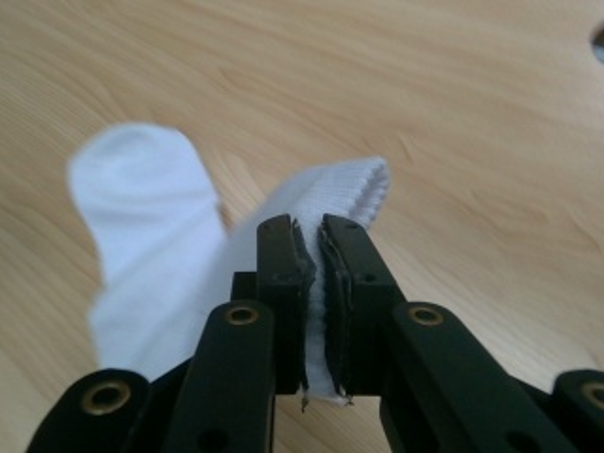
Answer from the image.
Depth estimate for the spot at (410, 102), please.
(a) 26.8 cm
(b) 6.7 cm
(c) 13.4 cm
a

Please tell me the depth of the sock at pixel (146, 218) as seen from the camera.
(a) 108.0 cm
(b) 219.0 cm
(c) 26.2 cm
(d) 53.2 cm
c

the depth at the spot at (87, 323)?
(a) 41.4 cm
(b) 23.8 cm
b

What distance is the spot at (85, 216) from the camera at?
(a) 27.1 cm
(b) 53.6 cm
(c) 105.9 cm
a

Of the two, the spot at (119, 210) and the spot at (144, 340), which is closest to the camera?
(a) the spot at (119, 210)
(b) the spot at (144, 340)
b

What's the depth to the spot at (302, 34)?
(a) 51.1 cm
(b) 84.4 cm
(c) 18.8 cm
(d) 31.0 cm
d

So how far is the sock at pixel (146, 218) from the spot at (87, 323)?
(a) 33.4 cm
(b) 7.4 cm
(c) 15.7 cm
(d) 71.1 cm
b

